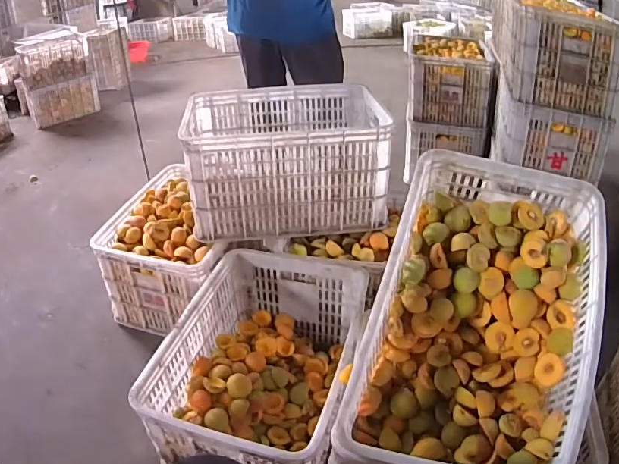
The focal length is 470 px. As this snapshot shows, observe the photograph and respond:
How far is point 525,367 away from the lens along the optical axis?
733 mm

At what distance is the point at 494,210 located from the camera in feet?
2.558

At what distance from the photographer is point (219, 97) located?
4.230ft

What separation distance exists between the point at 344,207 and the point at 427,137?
862 millimetres

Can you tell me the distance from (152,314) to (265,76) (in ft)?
2.873

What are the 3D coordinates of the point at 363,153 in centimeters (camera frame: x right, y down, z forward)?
(12.9, -18.4, 109.3)

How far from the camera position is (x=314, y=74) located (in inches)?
59.31

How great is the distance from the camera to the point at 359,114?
132.4 cm

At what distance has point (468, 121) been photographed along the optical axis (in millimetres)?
1770

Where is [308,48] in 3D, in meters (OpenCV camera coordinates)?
(0.008, -0.608, 1.465)

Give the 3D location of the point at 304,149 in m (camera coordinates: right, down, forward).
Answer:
(-0.010, -0.193, 1.077)

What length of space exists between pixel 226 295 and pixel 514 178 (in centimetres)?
72.1

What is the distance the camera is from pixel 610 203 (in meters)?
1.847

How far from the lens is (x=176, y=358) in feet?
3.025

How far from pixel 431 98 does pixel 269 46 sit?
680 mm

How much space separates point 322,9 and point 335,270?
2.895ft

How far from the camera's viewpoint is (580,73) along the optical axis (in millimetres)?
1094
